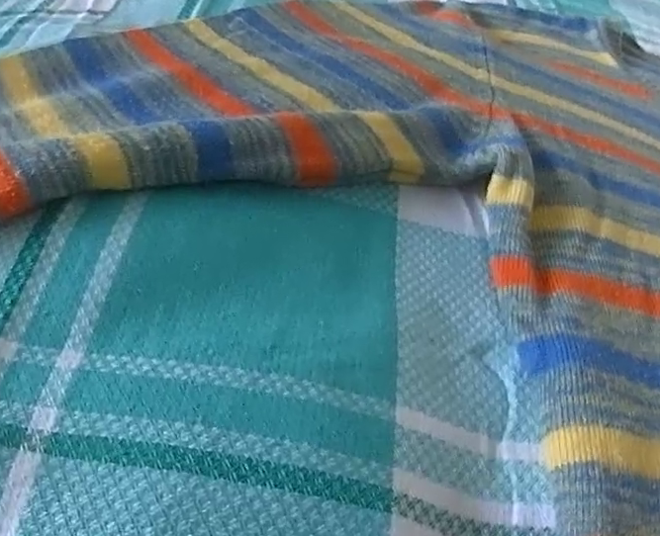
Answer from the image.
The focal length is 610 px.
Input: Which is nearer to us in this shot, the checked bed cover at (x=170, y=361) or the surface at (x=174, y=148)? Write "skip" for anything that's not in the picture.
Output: checked bed cover at (x=170, y=361)
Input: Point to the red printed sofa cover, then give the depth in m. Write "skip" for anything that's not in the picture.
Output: skip
